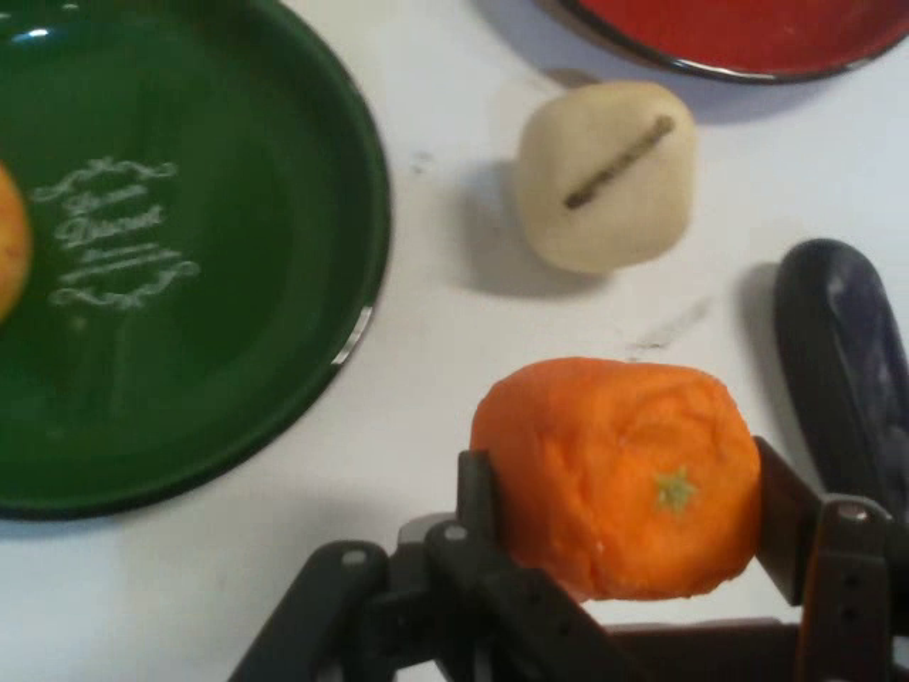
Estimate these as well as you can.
> width check, the orange at (618, 475) vs 10 cm: is it wider
no
> Camera-to-orange at (618, 475) range? Reply in plain English.
Approximately 15.3 cm.
